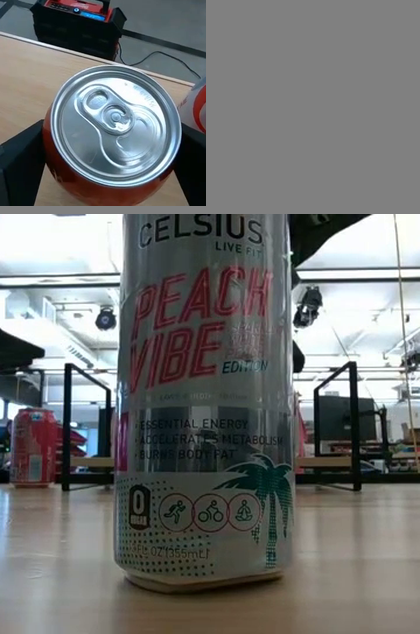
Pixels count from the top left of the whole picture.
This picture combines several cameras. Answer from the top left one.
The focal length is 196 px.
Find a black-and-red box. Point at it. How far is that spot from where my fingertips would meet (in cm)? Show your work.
Where the fingertips would meet: pixel (111, 130), depth ≈ 10.9 cm
Black-and-red box: pixel (76, 17), depth ≈ 109.0 cm
Forward = object depth - fingertip depth = 109.0 - 10.9 = 98.1 cm
Right of the fingertips ≈ -9.9 cm
Down from the fingertips ≈ -46.4 cm
Straight-line distance = √(forward² + right² + down²) = √(98.1² + (-9.9)² + (-46.4)²) = 109.0 cm
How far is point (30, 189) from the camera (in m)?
0.08
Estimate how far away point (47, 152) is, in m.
0.09
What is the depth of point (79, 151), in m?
0.08
